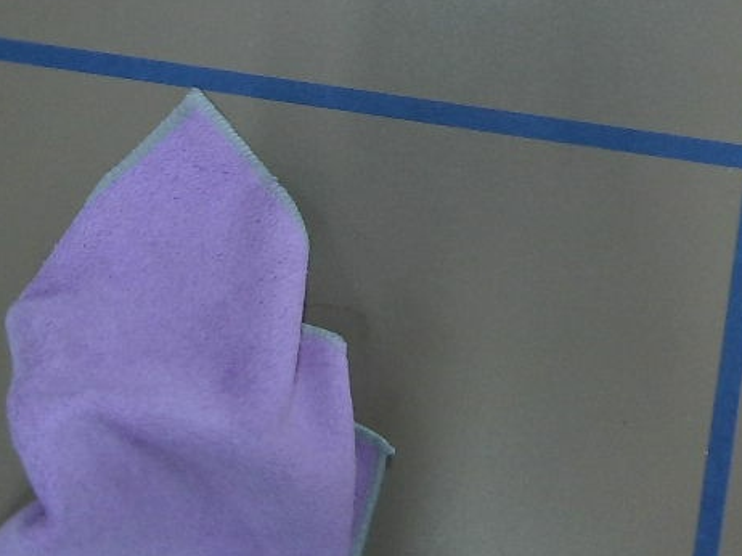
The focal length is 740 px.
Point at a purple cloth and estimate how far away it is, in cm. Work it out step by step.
Pixel: (206, 476)
Edge pixels: (11, 347), (348, 392)
Size in pixels = sqrt((348 - 11)^2 + (392 - 347)^2) = 340 px
True size ≈ 13.6 cm
Distance from the camera = focal length * true size / size in pixels = 740 * 13.6 / 340 = 29.6 cm
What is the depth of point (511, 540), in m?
0.311
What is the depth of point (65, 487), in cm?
26.8
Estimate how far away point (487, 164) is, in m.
0.318
